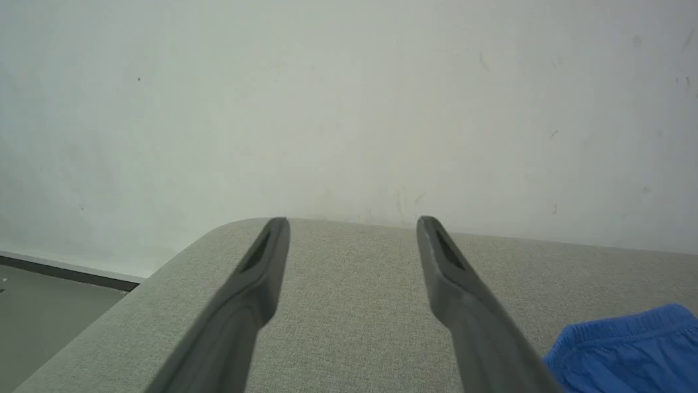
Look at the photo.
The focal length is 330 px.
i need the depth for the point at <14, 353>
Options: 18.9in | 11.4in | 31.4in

31.4in

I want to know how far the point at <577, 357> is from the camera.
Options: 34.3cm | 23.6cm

23.6cm

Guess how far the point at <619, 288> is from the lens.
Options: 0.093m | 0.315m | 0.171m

0.315m

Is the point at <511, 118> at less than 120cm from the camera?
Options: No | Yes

Yes

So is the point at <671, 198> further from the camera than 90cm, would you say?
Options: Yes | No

No

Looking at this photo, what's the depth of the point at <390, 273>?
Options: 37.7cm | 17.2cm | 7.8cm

37.7cm

